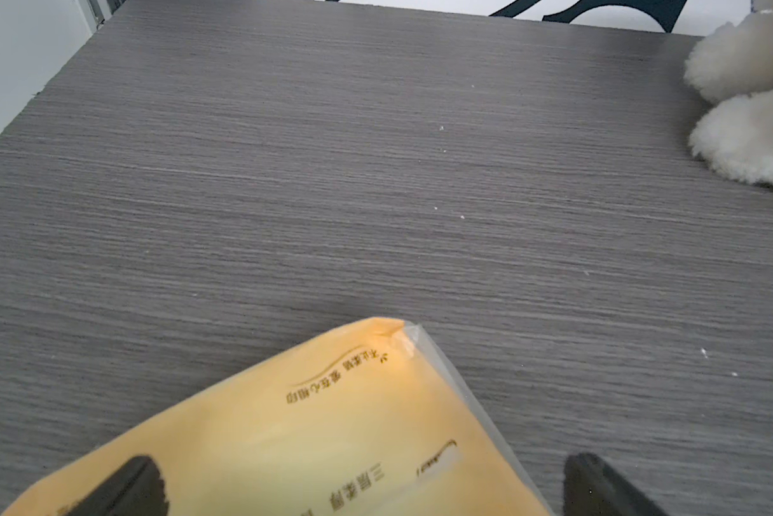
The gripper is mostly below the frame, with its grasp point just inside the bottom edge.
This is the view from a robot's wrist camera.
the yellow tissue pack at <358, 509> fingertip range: 2cm.
